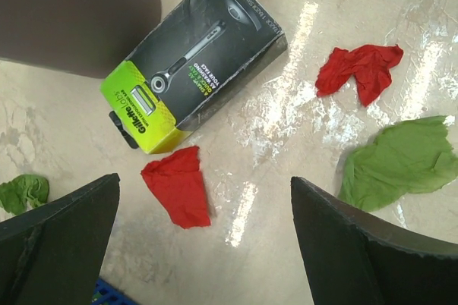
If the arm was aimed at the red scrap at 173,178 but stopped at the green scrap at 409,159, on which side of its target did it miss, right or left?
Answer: right
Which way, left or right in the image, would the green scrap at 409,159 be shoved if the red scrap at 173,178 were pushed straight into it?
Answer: right
